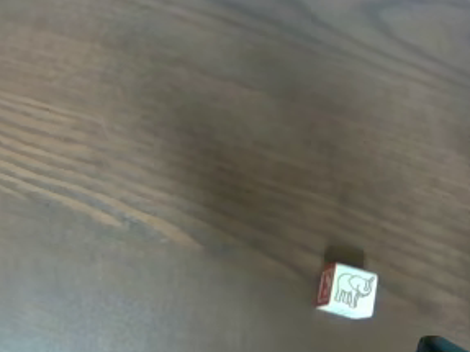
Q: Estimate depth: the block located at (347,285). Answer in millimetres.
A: 364 millimetres
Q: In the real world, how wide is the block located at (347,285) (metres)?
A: 0.036 metres
